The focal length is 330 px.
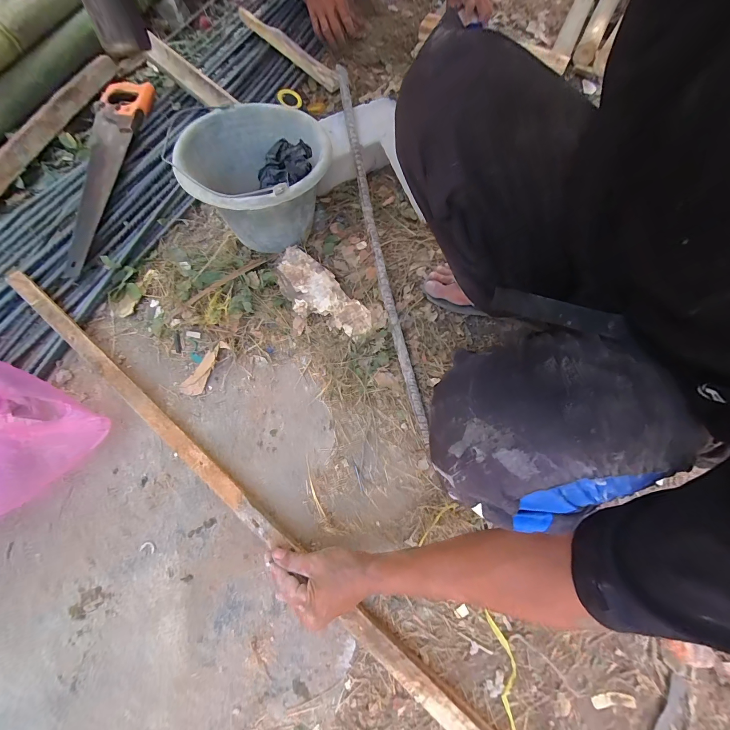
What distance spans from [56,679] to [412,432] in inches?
23.20

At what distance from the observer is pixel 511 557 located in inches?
12.67

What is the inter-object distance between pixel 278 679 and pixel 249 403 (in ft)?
1.26

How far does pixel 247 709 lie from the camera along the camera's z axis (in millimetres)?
429

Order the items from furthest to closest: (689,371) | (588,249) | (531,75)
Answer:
(588,249) → (531,75) → (689,371)

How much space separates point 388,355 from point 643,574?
1.388ft

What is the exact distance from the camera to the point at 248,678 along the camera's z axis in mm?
441

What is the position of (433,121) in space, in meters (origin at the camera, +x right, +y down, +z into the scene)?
(0.058, -0.207, 0.278)

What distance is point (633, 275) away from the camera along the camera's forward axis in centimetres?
26.9

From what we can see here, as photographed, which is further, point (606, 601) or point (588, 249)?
point (588, 249)

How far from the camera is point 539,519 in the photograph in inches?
9.21

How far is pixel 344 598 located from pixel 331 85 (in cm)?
110.6

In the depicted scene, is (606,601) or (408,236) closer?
(606,601)

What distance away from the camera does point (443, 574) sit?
0.35m

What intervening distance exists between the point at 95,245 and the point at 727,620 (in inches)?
37.85

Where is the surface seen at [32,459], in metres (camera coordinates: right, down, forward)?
(-0.457, 0.130, 0.450)

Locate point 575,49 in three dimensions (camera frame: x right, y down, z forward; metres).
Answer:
(0.597, -0.897, 0.931)

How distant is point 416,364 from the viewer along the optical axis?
0.60m

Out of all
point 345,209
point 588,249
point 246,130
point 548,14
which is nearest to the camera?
point 588,249

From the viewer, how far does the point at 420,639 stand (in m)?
0.46

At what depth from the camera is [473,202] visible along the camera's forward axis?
1.025 ft

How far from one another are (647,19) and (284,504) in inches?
25.25

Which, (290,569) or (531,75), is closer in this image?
(531,75)
